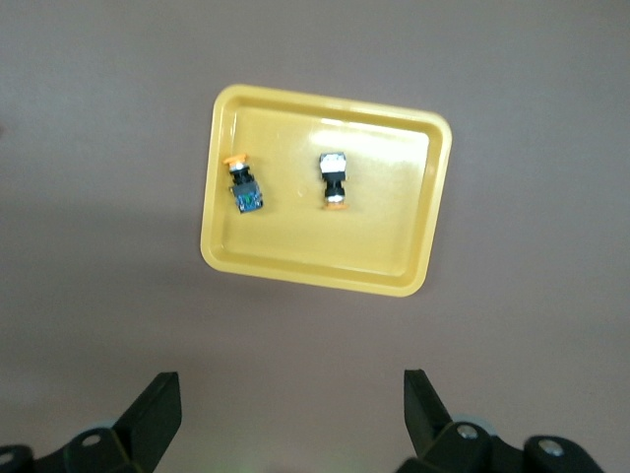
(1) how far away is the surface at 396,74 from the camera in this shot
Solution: The surface at 396,74 sits about 54 centimetres away.
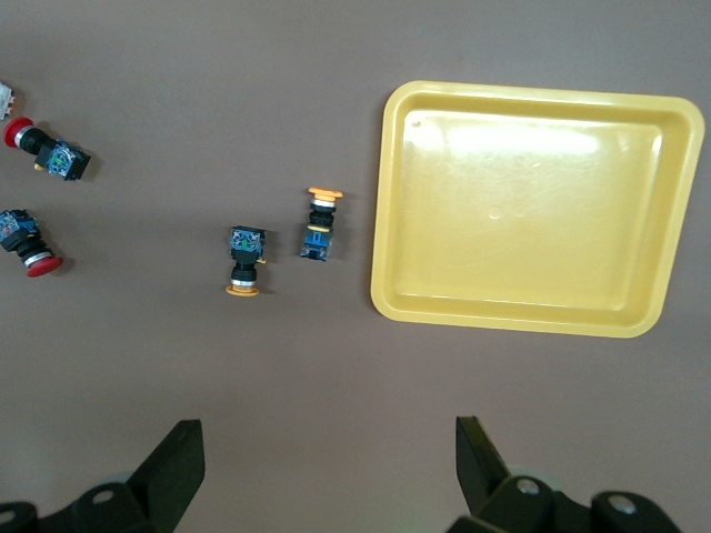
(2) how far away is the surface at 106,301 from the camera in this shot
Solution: The surface at 106,301 sits about 55 centimetres away.
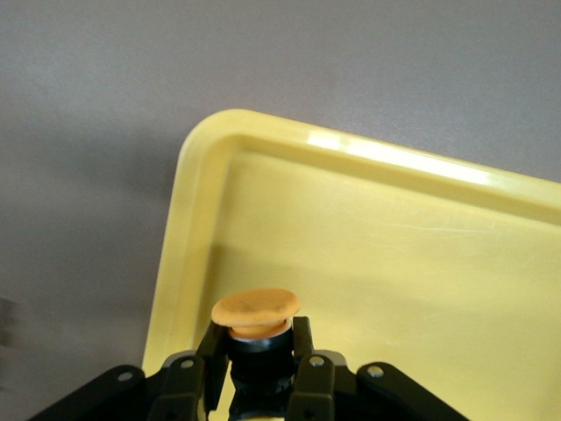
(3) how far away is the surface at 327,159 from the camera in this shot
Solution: The surface at 327,159 sits about 21 centimetres away.
